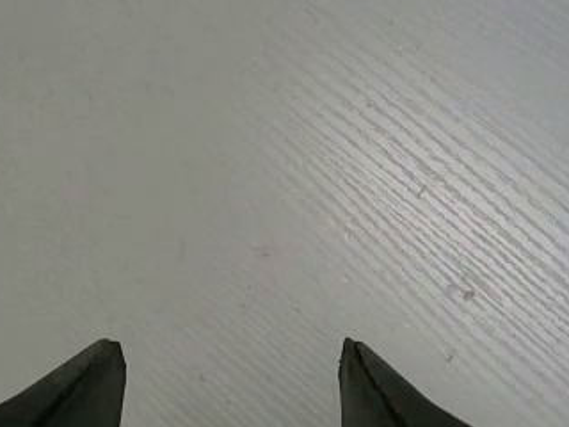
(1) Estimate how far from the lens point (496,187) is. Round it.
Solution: About 25 centimetres.
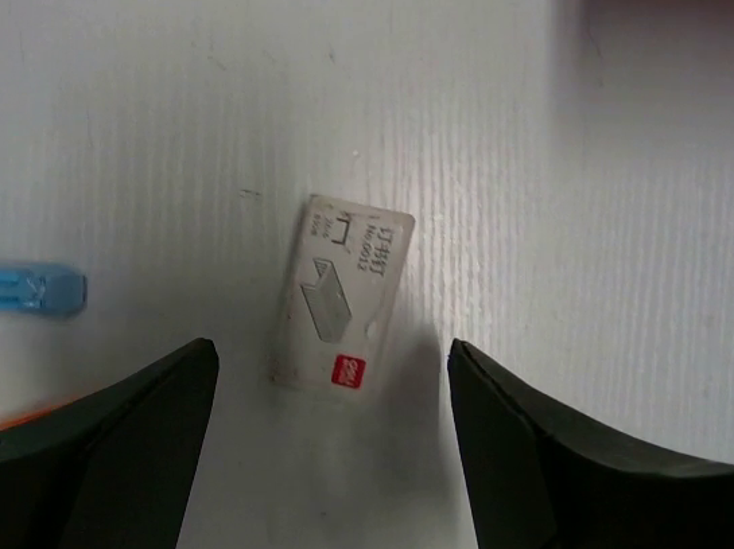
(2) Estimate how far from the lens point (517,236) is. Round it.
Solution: About 17 centimetres.
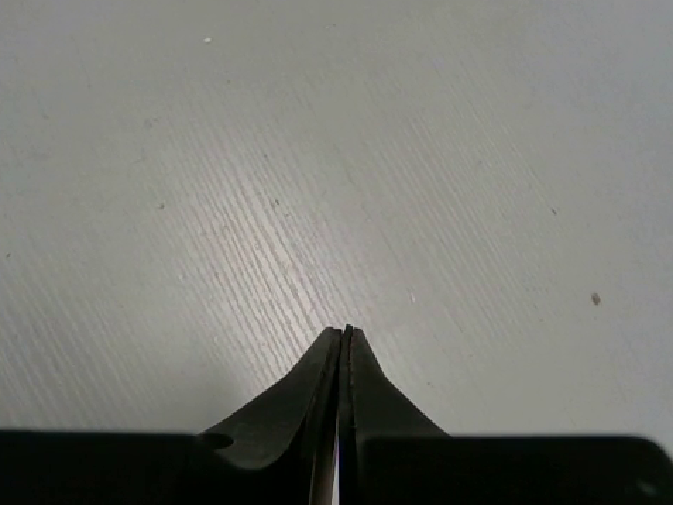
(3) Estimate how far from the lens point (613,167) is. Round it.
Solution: About 33 centimetres.
